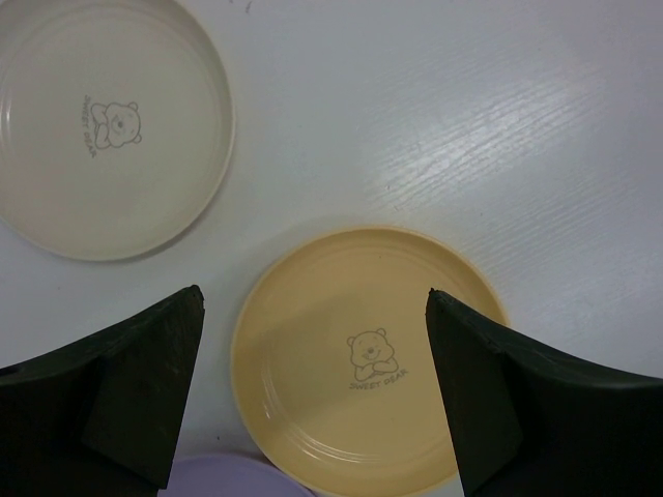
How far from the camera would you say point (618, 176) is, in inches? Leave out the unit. 11.5
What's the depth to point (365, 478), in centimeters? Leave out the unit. 30.0
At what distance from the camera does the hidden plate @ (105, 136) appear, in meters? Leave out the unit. 0.297
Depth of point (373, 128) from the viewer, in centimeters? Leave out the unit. 29.6
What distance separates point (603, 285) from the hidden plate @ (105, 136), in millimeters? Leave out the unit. 385
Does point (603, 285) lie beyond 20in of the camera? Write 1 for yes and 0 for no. 0
